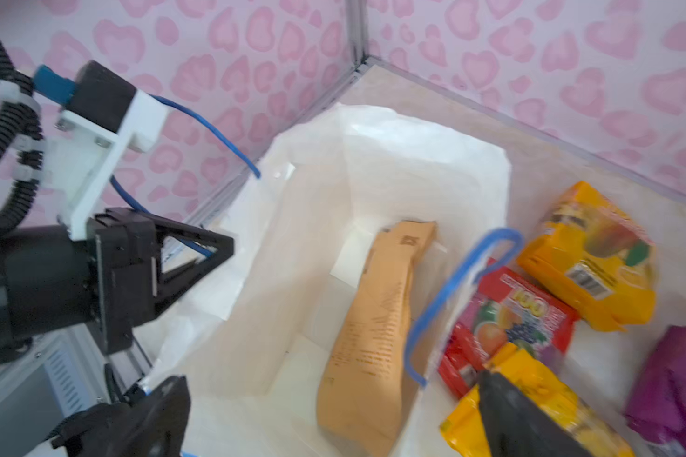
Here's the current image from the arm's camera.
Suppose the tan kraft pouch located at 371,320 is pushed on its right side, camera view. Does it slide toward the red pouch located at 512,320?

no

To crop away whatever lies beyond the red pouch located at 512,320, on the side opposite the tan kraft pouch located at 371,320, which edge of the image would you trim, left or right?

right

